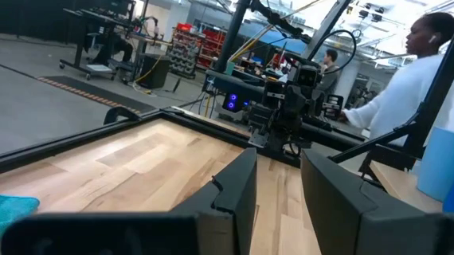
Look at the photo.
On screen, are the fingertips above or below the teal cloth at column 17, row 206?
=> Above
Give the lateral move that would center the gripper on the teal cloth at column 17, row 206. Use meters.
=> Left by 0.289 m
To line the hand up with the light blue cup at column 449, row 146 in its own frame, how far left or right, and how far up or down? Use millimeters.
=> Right by 285 mm, then down by 124 mm
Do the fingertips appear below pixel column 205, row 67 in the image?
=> Yep
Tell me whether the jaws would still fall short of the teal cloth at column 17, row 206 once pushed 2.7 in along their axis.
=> Yep
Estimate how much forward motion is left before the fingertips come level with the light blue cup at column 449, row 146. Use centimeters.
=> ~25.7 cm
